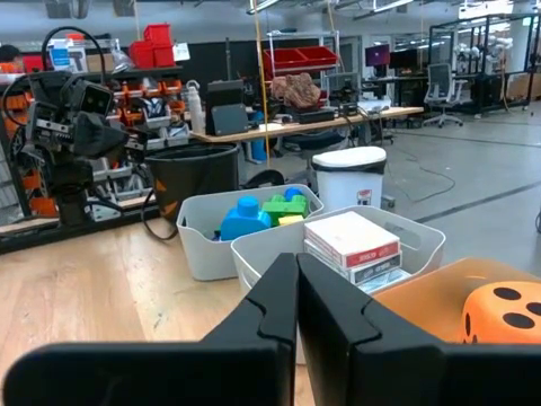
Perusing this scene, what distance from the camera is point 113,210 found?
730 millimetres

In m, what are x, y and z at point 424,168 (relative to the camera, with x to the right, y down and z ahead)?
(1.692, -0.378, 4.078)

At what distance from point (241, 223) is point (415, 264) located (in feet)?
0.688

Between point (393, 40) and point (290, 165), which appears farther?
point (393, 40)

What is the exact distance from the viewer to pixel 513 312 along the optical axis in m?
0.244

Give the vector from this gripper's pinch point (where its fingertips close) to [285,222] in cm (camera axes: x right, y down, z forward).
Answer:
(1.2, 0.6, 36.5)

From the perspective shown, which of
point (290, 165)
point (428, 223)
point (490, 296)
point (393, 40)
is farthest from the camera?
point (393, 40)

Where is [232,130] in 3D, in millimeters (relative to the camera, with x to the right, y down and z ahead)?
(-277, -528, 2653)

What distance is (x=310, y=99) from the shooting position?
347.4cm

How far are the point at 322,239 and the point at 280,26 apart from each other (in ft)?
16.541

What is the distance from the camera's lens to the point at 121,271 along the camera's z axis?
0.514 metres

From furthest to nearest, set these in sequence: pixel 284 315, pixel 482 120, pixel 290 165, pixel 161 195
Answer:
pixel 482 120 → pixel 290 165 → pixel 161 195 → pixel 284 315

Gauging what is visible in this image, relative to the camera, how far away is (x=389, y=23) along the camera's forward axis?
211.13 inches

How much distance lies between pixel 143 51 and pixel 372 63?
399.9cm

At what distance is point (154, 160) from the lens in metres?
0.595

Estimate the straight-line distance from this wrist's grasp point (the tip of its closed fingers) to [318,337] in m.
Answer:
0.033

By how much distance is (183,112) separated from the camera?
8.340 feet

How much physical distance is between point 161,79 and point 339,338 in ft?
8.515

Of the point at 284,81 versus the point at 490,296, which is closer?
the point at 490,296

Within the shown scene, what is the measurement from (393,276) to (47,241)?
59.0 cm

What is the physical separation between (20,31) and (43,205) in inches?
105.25

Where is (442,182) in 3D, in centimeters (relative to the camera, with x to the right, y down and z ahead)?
(165.4, -20.1, 356.8)

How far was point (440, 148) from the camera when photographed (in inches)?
191.62

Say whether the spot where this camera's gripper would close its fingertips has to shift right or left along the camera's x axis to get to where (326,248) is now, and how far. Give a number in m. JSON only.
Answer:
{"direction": "right", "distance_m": 0.052}

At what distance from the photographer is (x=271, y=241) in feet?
1.383

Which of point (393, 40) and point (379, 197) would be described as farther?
point (393, 40)

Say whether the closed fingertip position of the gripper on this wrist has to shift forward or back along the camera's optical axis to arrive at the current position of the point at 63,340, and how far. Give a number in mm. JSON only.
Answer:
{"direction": "forward", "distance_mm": 266}
